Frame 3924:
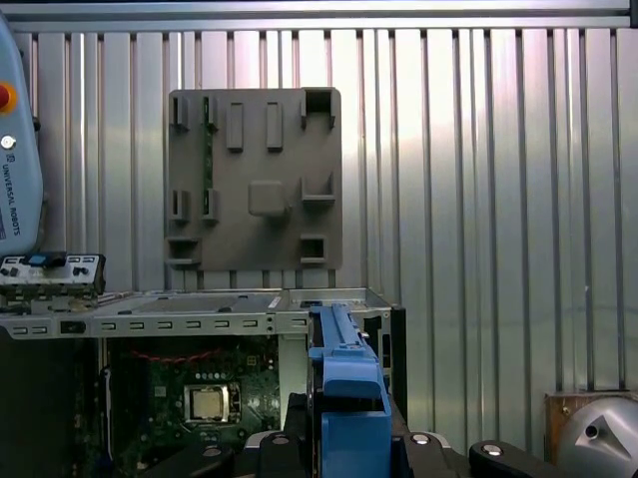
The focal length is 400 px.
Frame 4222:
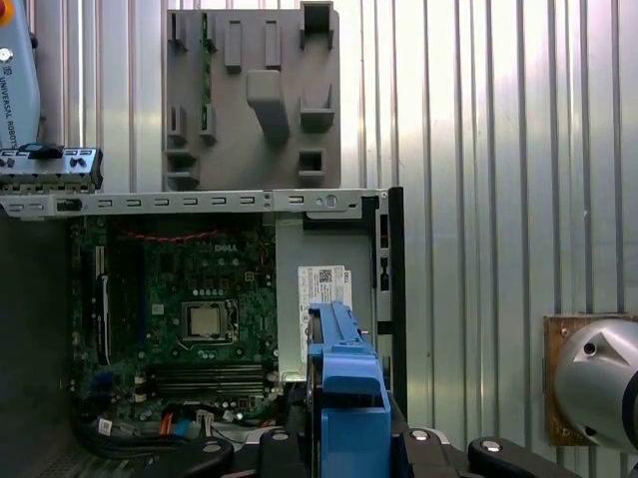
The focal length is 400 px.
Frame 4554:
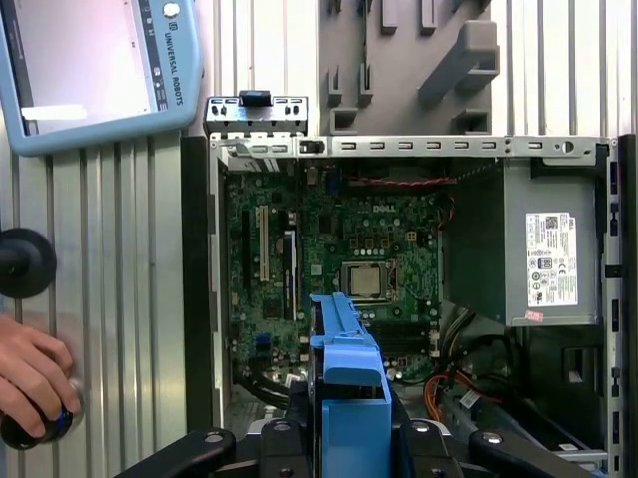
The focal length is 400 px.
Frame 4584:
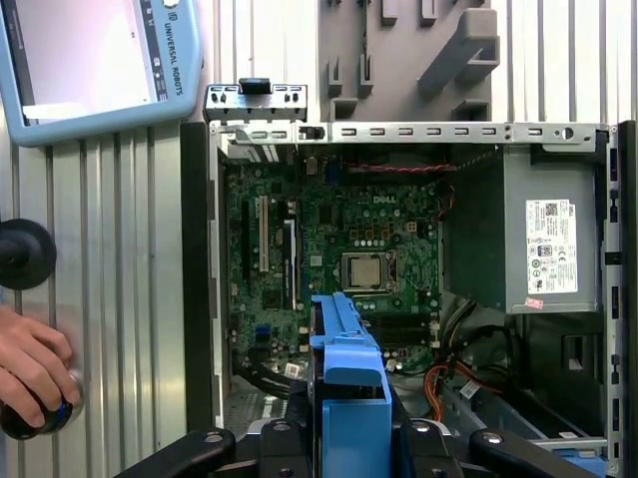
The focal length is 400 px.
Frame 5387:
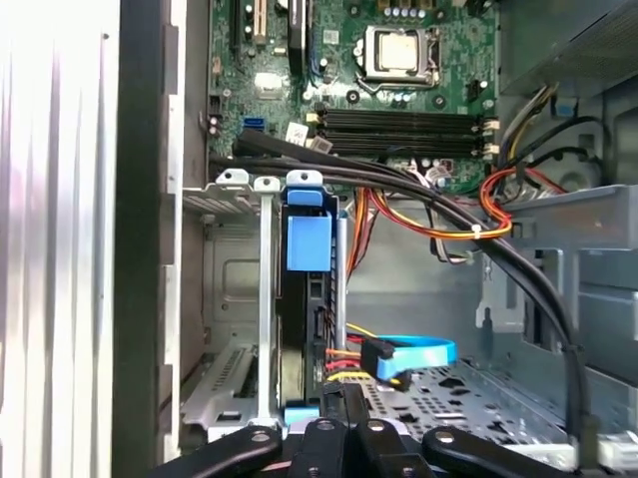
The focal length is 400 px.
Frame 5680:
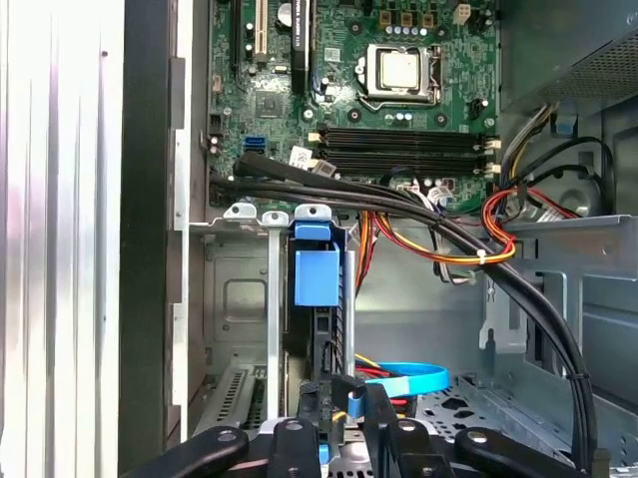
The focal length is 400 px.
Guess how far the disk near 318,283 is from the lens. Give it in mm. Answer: Relative to the camera, the disk near 318,283 sits at a depth of 186 mm.
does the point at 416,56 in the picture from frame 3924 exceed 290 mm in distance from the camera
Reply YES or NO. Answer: YES
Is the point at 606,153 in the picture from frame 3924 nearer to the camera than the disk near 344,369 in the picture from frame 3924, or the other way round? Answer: Between the disk near 344,369 in the picture from frame 3924 and the point at 606,153 in the picture from frame 3924, the one more in the foreground is the disk near 344,369 in the picture from frame 3924.
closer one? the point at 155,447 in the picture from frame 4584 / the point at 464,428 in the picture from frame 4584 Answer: Between the point at 155,447 in the picture from frame 4584 and the point at 464,428 in the picture from frame 4584, the lens is nearest to the point at 464,428 in the picture from frame 4584.
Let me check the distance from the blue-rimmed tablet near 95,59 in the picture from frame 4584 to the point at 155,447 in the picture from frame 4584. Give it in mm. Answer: The segment joining the blue-rimmed tablet near 95,59 in the picture from frame 4584 and the point at 155,447 in the picture from frame 4584 has a length of 454 mm.
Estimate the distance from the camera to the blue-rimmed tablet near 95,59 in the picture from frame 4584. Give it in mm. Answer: The estimated depth of the blue-rimmed tablet near 95,59 in the picture from frame 4584 from the camera is 438 mm.
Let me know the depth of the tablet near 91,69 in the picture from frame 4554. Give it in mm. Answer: The estimated depth of the tablet near 91,69 in the picture from frame 4554 from the camera is 438 mm.
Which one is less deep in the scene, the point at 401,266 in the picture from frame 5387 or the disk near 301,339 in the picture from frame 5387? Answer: The point at 401,266 in the picture from frame 5387 and the disk near 301,339 in the picture from frame 5387 differ in depth, and the closer of them is the disk near 301,339 in the picture from frame 5387.
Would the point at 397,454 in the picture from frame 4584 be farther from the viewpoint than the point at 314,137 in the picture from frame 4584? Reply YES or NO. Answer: NO
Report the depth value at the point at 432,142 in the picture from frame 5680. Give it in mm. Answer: As far as I can tell, the point at 432,142 in the picture from frame 5680 is 330 mm from the camera.
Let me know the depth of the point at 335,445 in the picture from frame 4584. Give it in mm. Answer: The camera is separated from the point at 335,445 in the picture from frame 4584 by 113 mm.
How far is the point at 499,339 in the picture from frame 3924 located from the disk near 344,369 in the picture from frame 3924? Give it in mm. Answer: From the point at 499,339 in the picture from frame 3924 to the disk near 344,369 in the picture from frame 3924 it is 431 mm.
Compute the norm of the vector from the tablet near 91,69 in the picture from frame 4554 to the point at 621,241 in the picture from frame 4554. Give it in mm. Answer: The estimated distance from the point at 621,241 in the picture from frame 4554 to the tablet near 91,69 in the picture from frame 4554 is 548 mm.
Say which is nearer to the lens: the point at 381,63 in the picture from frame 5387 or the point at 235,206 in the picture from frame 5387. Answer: The point at 381,63 in the picture from frame 5387 and the point at 235,206 in the picture from frame 5387 differ in depth, and the closer of them is the point at 235,206 in the picture from frame 5387.
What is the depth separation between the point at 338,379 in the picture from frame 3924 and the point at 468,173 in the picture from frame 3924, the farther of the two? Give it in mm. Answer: Behind the point at 338,379 in the picture from frame 3924, at a greater camera distance, sits the point at 468,173 in the picture from frame 3924, by 371 mm.
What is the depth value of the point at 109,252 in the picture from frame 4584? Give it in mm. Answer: Measured from the camera, the point at 109,252 in the picture from frame 4584 is 465 mm away.
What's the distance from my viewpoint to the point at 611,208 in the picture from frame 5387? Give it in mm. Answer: Along the camera's viewing axis, the point at 611,208 in the picture from frame 5387 is 213 mm out.
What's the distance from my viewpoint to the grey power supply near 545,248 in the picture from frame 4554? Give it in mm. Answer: Along the camera's viewing axis, the grey power supply near 545,248 in the picture from frame 4554 is 323 mm out.
